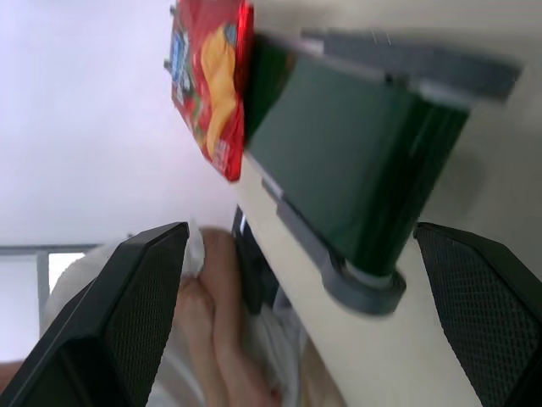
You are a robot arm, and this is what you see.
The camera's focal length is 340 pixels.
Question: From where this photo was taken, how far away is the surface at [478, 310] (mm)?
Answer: 72 mm

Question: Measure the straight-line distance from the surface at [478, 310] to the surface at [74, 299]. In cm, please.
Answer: 8.3 cm

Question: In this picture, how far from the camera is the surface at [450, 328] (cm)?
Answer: 8.3 cm

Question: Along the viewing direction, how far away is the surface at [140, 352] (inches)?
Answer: 2.7 in

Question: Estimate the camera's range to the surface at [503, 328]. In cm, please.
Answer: 6.4 cm

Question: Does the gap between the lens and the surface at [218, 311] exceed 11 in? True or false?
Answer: true

